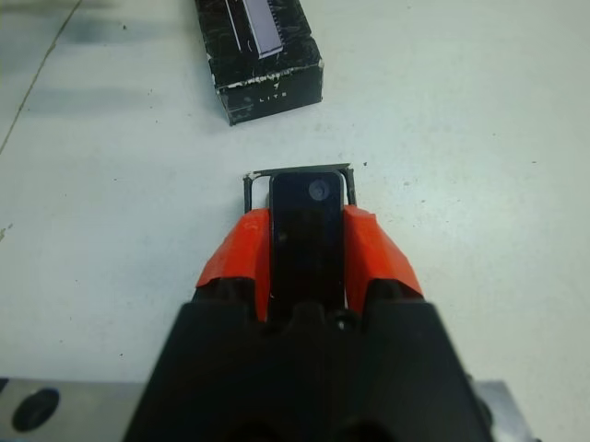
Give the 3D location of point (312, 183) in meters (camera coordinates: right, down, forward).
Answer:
(0.004, -0.022, 0.112)

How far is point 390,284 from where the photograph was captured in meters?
0.072

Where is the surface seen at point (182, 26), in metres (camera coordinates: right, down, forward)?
(-0.079, -0.137, 0.176)

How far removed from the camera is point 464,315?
0.124m

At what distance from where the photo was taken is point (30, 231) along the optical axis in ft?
0.478

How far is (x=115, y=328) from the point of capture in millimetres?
131

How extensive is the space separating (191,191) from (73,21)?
166 millimetres

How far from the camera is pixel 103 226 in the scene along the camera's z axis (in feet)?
0.473

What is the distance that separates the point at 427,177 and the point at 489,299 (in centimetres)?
6.5

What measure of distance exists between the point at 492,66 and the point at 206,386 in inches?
8.11

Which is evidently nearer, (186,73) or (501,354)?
(501,354)

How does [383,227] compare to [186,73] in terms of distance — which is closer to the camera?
[383,227]

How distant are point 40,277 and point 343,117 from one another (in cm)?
18.1

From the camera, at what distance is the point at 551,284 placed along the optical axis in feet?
0.408

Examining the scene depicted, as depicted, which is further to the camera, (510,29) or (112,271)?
(510,29)

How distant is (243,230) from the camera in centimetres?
9.7

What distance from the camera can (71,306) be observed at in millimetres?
134

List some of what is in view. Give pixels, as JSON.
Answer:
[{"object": "box", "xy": [300, 171]}]
